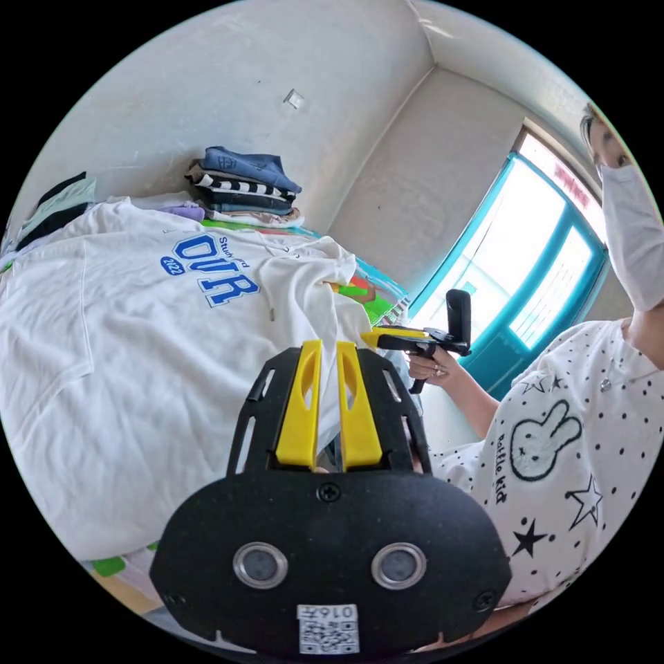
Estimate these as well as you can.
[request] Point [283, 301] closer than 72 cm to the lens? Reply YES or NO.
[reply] YES
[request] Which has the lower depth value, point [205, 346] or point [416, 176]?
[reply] point [205, 346]
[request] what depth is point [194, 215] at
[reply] 51.3 cm
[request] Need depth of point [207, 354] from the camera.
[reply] 21.4 cm
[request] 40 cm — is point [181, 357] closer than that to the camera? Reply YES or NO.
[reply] YES
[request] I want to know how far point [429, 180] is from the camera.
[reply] 140.6 cm
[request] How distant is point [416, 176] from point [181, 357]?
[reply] 229.7 cm
